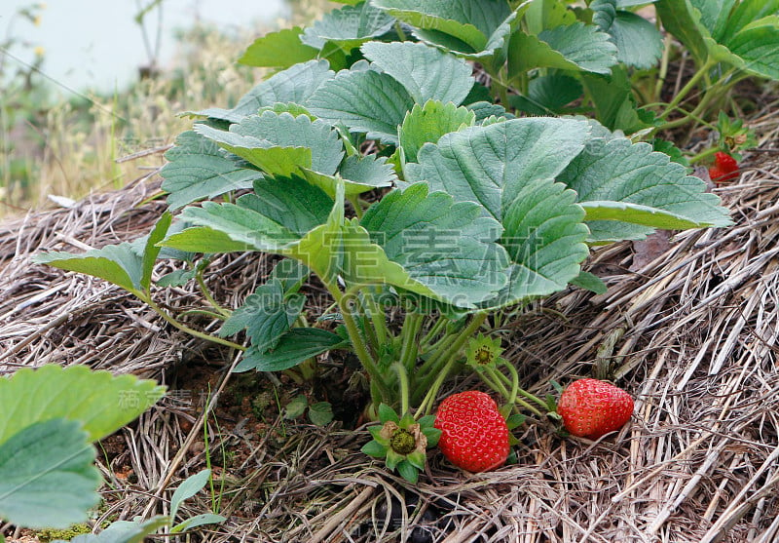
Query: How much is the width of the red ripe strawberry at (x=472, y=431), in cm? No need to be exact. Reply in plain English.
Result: The width of the red ripe strawberry at (x=472, y=431) is 3 cm.
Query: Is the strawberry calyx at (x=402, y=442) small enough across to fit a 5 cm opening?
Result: Yes
